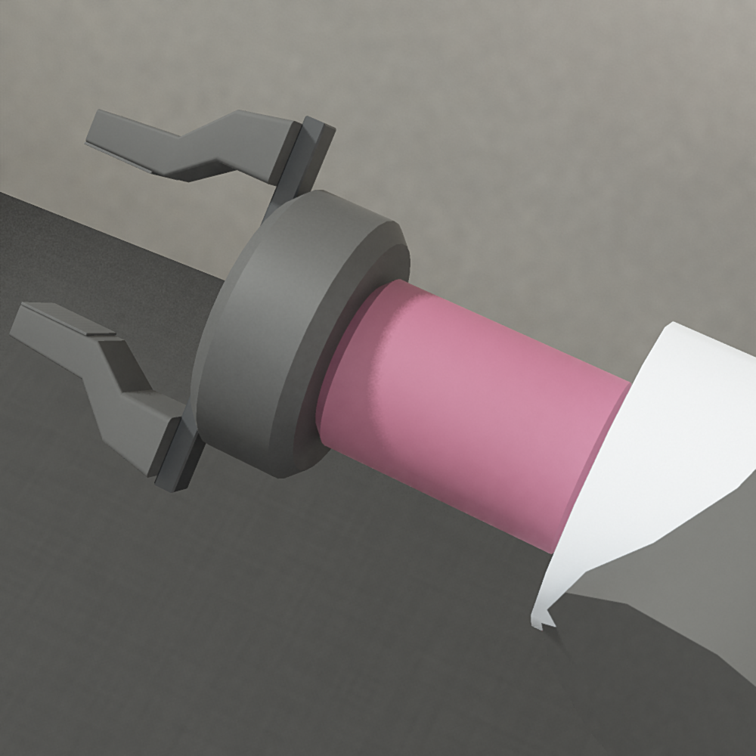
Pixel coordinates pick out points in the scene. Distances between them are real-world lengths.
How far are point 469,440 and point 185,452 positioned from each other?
81 millimetres

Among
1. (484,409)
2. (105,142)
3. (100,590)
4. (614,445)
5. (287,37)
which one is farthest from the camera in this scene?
(100,590)

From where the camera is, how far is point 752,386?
35.2cm

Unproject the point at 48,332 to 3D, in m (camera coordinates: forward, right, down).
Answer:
(0.407, -0.087, -0.012)

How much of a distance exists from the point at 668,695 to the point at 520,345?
91 millimetres

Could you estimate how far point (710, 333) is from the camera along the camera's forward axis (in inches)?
20.84

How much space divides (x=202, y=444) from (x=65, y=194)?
281mm

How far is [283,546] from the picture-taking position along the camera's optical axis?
59.2 cm

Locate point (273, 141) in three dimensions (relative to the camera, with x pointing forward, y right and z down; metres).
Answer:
(0.387, -0.026, -0.059)

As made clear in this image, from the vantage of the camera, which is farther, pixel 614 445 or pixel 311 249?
pixel 311 249

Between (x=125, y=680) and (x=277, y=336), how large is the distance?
246 millimetres

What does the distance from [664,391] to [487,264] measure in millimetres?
217

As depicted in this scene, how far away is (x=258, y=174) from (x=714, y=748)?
175mm

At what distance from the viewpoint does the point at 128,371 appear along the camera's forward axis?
1.352 ft

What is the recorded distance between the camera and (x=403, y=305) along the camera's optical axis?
14.89 inches

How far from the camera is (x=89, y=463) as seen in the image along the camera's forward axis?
0.61m

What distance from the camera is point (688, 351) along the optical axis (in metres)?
0.36

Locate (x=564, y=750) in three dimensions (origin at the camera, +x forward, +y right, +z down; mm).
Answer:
(548, 66, 132)

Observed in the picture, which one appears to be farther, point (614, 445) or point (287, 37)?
point (287, 37)

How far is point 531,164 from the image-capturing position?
1.638 feet

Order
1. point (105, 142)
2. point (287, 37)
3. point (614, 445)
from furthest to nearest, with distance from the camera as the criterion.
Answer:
point (287, 37) > point (105, 142) > point (614, 445)

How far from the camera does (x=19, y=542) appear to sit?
1.956 ft

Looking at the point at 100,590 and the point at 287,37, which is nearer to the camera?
the point at 287,37
